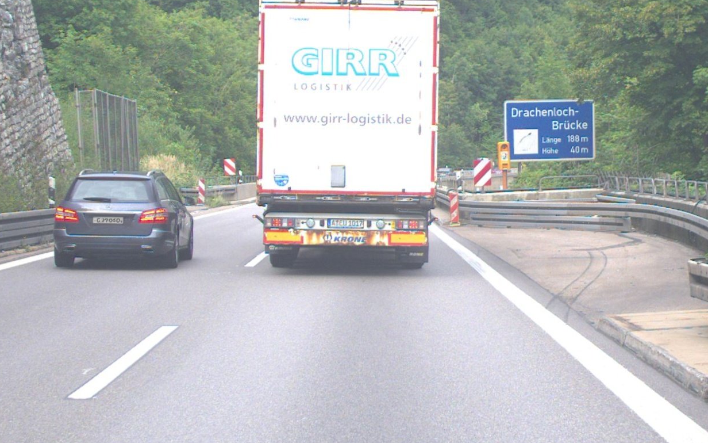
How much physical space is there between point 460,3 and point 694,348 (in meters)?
12.3

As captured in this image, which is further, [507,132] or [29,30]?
[507,132]

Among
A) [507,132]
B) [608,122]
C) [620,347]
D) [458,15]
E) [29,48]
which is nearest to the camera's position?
[620,347]

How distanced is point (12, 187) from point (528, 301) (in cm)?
1578

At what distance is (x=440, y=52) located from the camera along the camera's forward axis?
26.9 m

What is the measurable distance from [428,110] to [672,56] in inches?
1173

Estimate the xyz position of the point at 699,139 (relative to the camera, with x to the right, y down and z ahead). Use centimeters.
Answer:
(1073, -254, 6106)

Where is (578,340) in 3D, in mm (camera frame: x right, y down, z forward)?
(2004, 1051, 17519)

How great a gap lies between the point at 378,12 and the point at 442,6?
0.88m

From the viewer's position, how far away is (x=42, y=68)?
159ft

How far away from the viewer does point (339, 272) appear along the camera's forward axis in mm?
28512

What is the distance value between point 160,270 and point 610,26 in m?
32.1

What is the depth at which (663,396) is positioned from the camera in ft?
43.6

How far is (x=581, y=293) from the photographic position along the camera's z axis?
24.3 m

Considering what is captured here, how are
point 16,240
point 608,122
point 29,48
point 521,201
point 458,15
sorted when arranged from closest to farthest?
point 458,15, point 16,240, point 29,48, point 521,201, point 608,122

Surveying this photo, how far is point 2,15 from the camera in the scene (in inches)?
1709

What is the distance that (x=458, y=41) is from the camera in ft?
87.0

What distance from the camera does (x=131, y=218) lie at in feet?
92.6

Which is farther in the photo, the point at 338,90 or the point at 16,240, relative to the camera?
the point at 16,240

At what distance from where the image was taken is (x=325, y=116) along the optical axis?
26943 millimetres

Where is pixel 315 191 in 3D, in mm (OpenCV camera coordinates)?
(-520, -408, 26961)

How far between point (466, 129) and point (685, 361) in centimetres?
1283

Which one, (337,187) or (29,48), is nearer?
(337,187)
